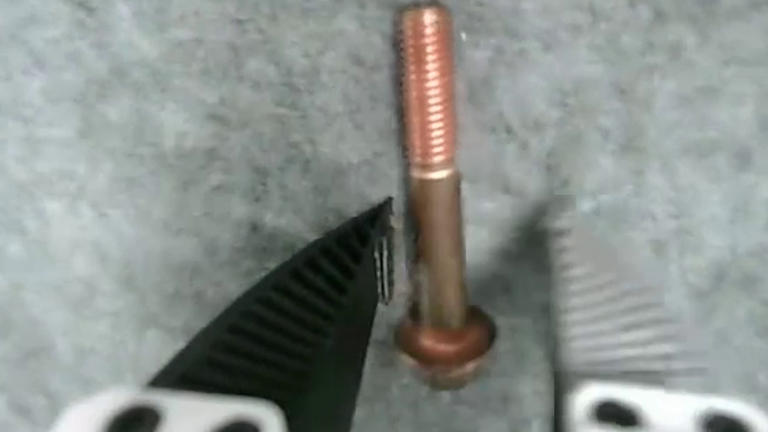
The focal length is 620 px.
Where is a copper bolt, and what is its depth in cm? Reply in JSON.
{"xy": [444, 336], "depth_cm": 12.6}
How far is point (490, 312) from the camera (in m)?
0.131
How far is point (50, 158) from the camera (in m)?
0.127
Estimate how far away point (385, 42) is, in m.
0.111
